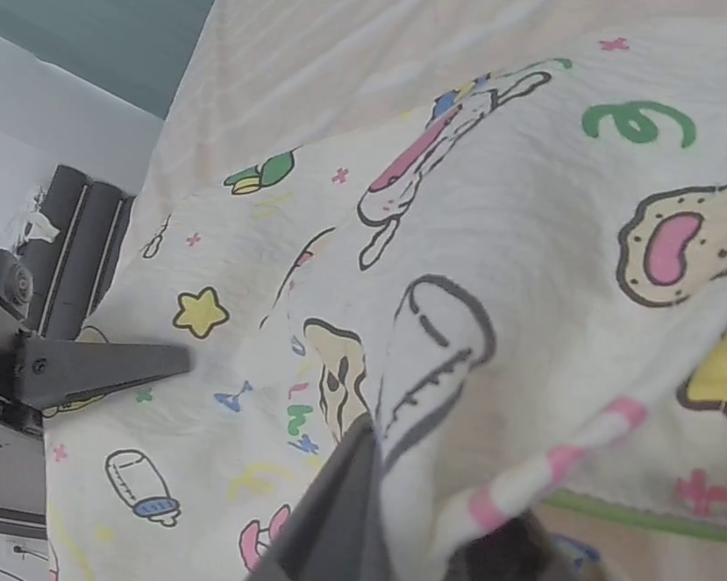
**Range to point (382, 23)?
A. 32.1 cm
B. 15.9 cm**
A

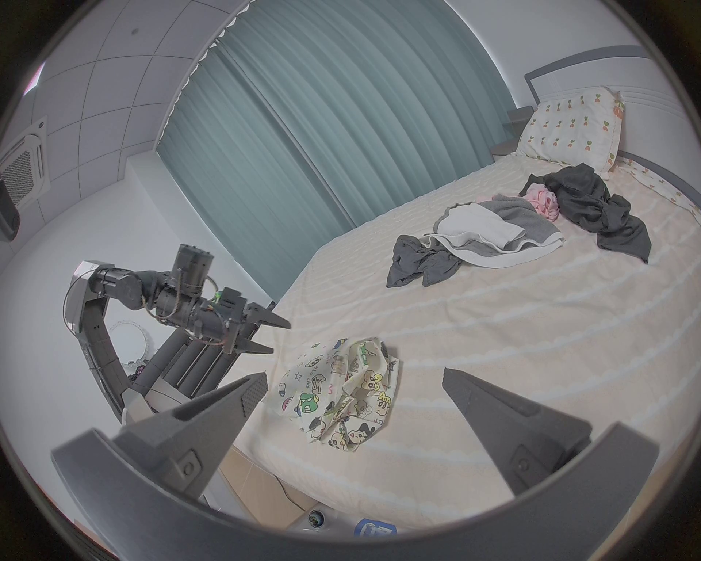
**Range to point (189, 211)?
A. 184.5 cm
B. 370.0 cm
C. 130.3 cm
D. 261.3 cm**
A

